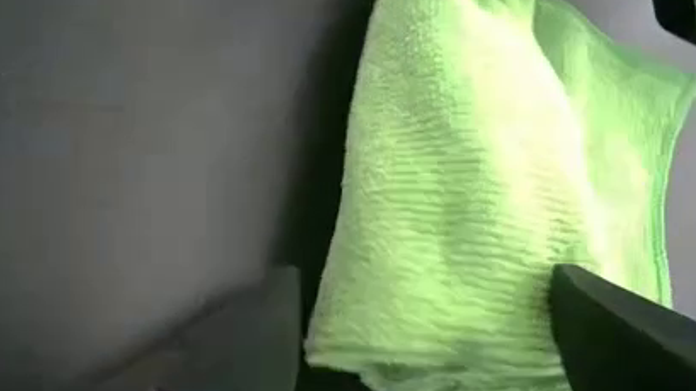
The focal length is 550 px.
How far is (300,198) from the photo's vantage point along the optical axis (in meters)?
0.136

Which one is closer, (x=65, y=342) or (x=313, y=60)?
(x=65, y=342)

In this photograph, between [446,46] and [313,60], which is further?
[313,60]

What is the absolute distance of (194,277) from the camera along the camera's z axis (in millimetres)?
118

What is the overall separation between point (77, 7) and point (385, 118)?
72mm

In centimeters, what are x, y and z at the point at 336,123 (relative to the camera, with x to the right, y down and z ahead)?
(-0.3, -1.9, 14.8)

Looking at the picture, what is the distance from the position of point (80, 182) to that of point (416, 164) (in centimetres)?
6.9

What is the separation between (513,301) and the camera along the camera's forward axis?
106 mm

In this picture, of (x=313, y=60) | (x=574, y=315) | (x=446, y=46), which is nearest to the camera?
(x=574, y=315)

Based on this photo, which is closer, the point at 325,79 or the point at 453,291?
the point at 453,291

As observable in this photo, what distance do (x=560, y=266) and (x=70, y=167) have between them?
0.326ft

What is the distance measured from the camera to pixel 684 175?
240mm

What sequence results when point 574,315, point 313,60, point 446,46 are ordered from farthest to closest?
point 313,60, point 446,46, point 574,315

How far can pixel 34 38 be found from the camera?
0.117 metres

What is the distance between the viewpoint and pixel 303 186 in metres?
0.138

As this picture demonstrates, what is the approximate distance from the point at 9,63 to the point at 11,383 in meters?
0.062

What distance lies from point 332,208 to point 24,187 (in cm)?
6.7

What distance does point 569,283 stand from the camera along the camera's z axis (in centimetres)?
9.7

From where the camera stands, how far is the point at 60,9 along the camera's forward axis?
12.2 centimetres

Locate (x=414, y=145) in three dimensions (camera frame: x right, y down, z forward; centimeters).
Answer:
(1.4, -1.1, 11.7)

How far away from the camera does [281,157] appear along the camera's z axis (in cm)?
13.7

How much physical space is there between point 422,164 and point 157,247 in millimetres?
58

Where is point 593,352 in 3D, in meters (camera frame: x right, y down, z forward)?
(0.040, 0.026, 0.088)
